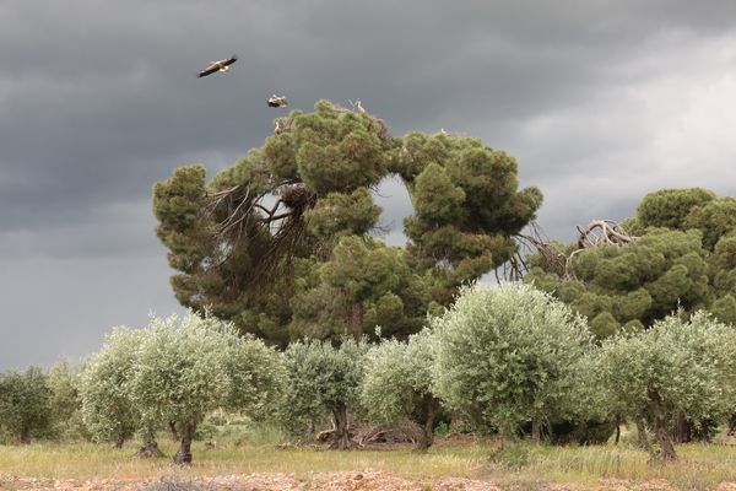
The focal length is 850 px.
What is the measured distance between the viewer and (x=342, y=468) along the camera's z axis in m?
34.0

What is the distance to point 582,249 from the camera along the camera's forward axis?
60156 millimetres

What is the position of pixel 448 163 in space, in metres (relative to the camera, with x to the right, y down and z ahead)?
(5.47, -5.55, 57.69)

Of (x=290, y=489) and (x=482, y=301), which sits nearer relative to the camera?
(x=290, y=489)

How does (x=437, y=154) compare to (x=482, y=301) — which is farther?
(x=437, y=154)

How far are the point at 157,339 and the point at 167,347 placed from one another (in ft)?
2.67

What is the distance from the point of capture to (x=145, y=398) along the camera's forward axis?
37031 mm

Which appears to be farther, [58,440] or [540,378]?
[58,440]

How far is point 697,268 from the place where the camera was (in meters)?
55.8

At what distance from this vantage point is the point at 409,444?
2041 inches

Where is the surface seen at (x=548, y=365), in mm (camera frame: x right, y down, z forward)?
(7009, 4633, 32844)

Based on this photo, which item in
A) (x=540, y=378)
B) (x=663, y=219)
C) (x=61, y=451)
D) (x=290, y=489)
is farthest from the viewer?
(x=663, y=219)

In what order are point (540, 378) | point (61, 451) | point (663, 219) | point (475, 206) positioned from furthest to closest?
point (663, 219), point (475, 206), point (61, 451), point (540, 378)

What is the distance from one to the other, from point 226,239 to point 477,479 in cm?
3867

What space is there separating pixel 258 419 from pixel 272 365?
3.78 meters

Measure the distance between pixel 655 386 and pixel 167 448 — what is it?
93.0 feet

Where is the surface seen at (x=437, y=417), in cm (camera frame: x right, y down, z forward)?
(430, 1069, 5256)

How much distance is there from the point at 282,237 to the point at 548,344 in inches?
1485

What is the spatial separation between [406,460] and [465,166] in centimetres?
2513

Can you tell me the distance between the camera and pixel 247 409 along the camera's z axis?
46094 millimetres

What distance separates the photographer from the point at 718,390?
36.3 meters

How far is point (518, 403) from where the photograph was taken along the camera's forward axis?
1283 inches

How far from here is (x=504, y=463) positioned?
32.2m
